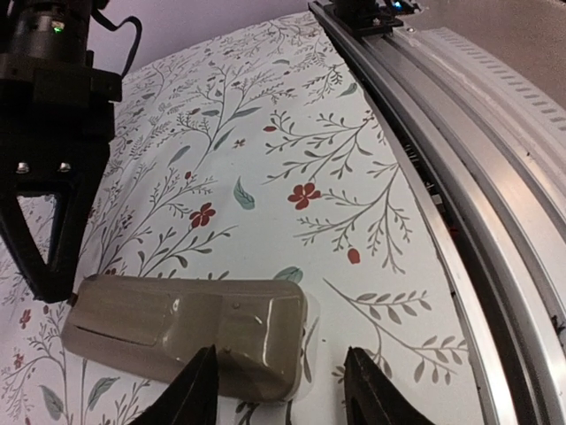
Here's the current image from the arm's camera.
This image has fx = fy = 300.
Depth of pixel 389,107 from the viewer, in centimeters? 21.6 centimeters
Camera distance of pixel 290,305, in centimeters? 10.6 centimeters
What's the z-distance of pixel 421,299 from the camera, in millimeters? 110 millimeters
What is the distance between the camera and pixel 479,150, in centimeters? 15.2 centimeters
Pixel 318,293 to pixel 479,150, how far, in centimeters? 12.7 centimeters
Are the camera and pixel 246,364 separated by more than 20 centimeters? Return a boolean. false
